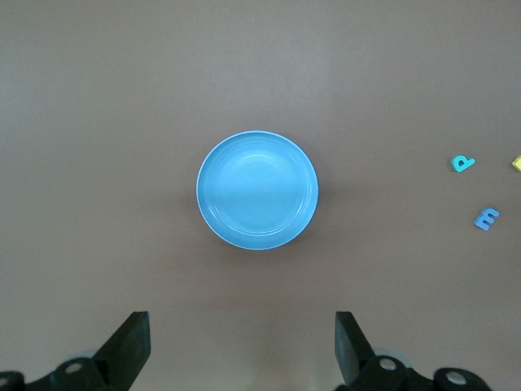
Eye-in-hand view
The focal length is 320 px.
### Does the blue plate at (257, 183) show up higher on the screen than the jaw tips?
Yes.

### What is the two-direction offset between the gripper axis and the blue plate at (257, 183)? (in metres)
Go 0.001 metres right and 0.056 metres up.

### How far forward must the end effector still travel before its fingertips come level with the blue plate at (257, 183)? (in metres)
I'd say 0.365 metres.

